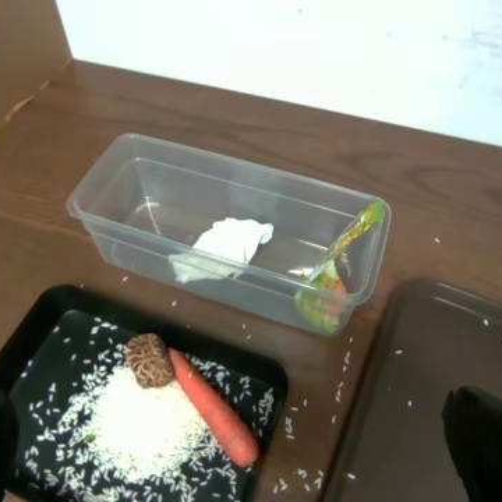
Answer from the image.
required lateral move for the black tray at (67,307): left
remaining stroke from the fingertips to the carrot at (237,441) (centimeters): 21
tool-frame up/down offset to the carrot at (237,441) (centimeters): 25 down
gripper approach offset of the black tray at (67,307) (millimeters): 344
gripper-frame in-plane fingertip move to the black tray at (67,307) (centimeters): 18 to the left, 20 down
